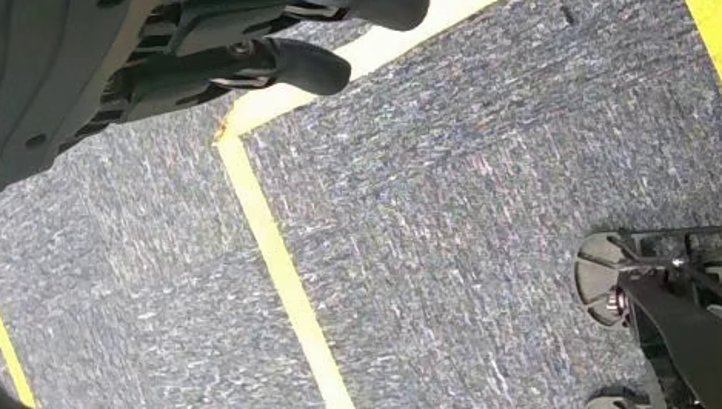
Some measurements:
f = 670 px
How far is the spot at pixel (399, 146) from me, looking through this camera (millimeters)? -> Looks like 568 millimeters.
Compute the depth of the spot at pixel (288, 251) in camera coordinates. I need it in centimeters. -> The depth is 65.4 centimeters.
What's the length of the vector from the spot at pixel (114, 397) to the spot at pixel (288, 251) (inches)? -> Straight line: 13.6 inches.
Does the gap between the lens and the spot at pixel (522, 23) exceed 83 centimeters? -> nope
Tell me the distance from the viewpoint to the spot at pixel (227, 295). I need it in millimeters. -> The spot at pixel (227, 295) sits about 709 millimeters away.
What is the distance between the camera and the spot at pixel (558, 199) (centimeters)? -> About 51.6 centimeters from the camera.
